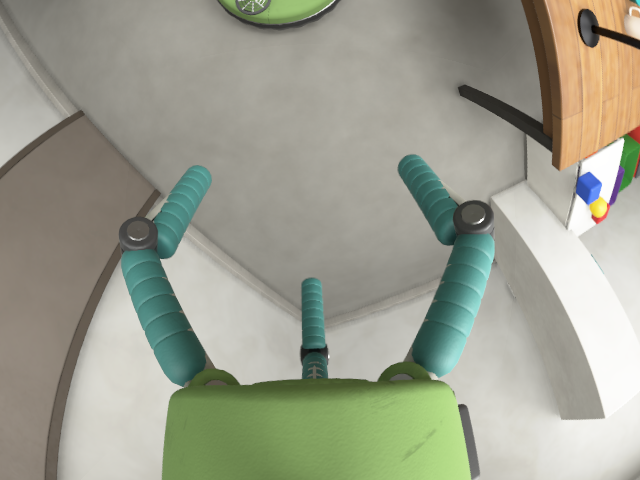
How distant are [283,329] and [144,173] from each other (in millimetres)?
1742

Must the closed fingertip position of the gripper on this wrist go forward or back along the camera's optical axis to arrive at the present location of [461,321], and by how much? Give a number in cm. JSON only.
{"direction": "back", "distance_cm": 7.6}

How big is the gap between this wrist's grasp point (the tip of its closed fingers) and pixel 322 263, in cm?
187.9

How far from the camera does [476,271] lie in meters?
0.06

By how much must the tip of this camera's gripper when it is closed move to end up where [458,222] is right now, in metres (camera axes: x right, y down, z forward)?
(0.049, 0.007, -0.061)

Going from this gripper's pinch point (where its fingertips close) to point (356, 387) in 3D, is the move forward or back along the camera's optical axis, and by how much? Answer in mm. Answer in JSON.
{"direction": "back", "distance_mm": 94}

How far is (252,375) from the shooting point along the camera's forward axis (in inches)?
62.89

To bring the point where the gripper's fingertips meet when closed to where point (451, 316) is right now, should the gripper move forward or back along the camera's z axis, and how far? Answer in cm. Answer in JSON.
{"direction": "back", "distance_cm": 7.4}

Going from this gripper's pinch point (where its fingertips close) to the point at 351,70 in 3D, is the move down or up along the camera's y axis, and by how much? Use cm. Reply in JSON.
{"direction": "up", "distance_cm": 81.0}

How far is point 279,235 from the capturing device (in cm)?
176.0

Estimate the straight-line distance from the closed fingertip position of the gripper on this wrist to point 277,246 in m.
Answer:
1.74

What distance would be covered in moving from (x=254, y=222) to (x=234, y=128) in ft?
2.20

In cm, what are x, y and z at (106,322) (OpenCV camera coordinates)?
(-104.9, 40.5, 86.1)

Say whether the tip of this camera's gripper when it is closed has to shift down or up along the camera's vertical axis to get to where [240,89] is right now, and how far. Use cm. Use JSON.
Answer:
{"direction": "up", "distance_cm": 73.8}

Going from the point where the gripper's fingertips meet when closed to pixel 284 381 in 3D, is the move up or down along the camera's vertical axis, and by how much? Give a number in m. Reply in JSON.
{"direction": "down", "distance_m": 0.047}

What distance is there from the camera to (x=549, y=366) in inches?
43.62

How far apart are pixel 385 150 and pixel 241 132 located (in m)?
0.81

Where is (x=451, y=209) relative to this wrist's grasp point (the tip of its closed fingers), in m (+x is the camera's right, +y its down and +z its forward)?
(0.050, 0.003, -0.055)

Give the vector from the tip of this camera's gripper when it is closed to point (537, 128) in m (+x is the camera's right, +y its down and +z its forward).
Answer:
(0.794, -0.391, 0.464)

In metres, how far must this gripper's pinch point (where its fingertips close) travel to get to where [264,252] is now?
1.80
